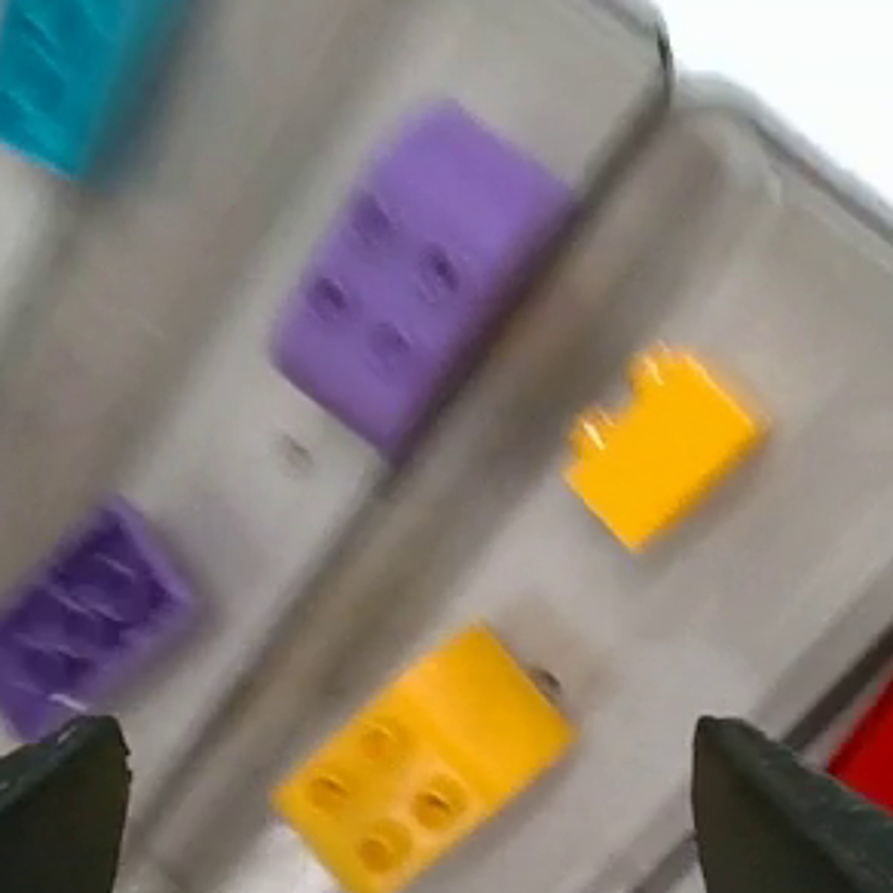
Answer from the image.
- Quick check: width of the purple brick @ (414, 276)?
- I'd say 3.3 centimetres.
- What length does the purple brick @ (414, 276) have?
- Estimated 5.9 centimetres.
